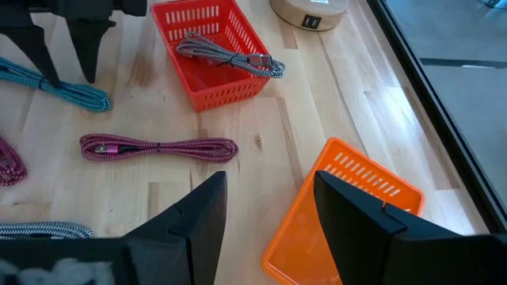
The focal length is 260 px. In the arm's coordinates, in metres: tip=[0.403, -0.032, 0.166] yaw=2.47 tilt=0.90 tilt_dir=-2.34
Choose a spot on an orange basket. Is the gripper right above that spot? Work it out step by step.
Orange basket: at (305, 238)
Spot straight below the gripper: (240, 248)
Offset right in the picture ≈ 0.071 m
Offset up in the picture ≈ 0.012 m
Picture right, in the arm's axes = (cos(yaw), sin(yaw)) = (cos(2.47), sin(2.47)) = (-0.783, 0.622)
Picture up, in the arm's axes = (-sin(yaw), cos(yaw)) = (-0.622, -0.783)
Move = offset right × picture right + offset up × picture up = 0.071 × (-0.783, 0.622) + 0.012 × (-0.622, -0.783) = (-0.063, 0.035) m
Target = tip + move = (0.403, -0.032) + (-0.063, 0.035) = (0.340, 0.003) m
Length of the move = √((-0.063)² + 0.035²) = 0.072 m
Lined up (within 0.02 m)? 0.072 ≥ 0.02, so no
